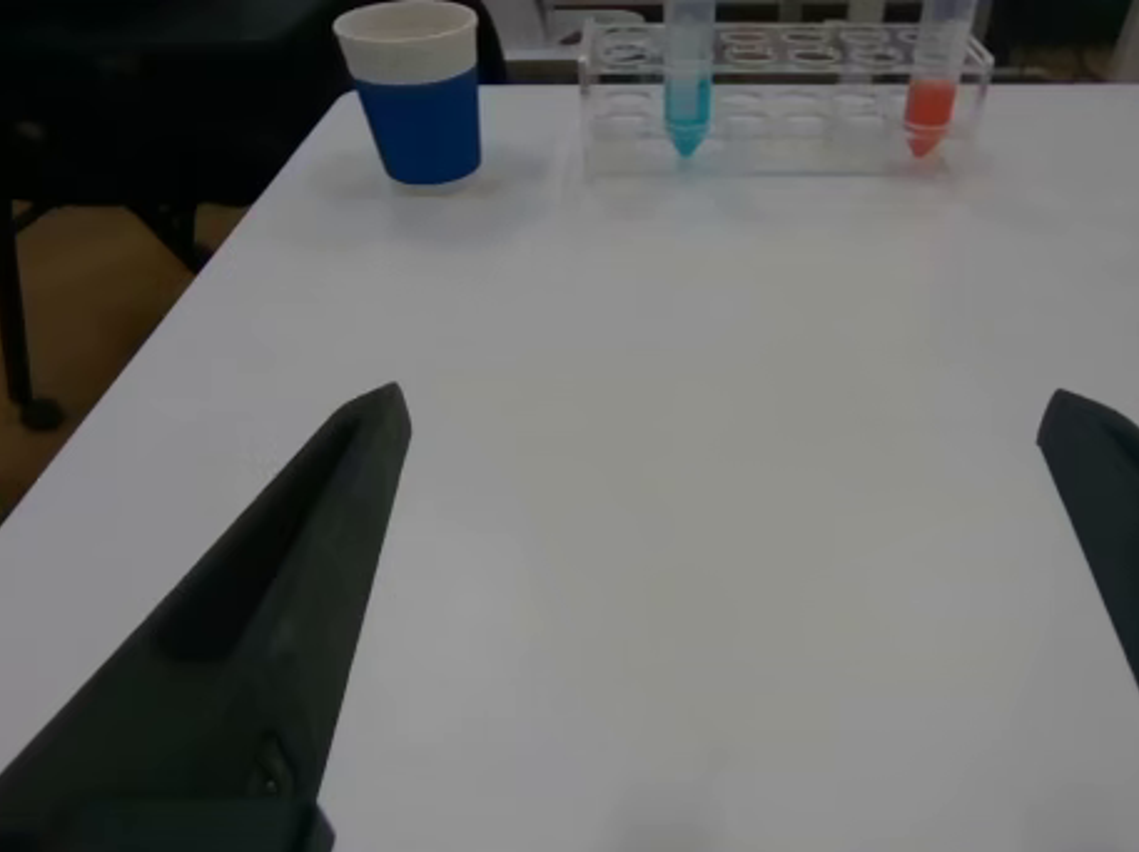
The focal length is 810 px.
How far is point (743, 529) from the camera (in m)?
0.29
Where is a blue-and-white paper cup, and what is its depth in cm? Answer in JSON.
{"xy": [422, 148], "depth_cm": 46.2}
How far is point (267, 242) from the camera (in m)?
0.44
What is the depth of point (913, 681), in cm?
25.0
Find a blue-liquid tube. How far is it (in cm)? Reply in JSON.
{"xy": [689, 88], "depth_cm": 46.5}
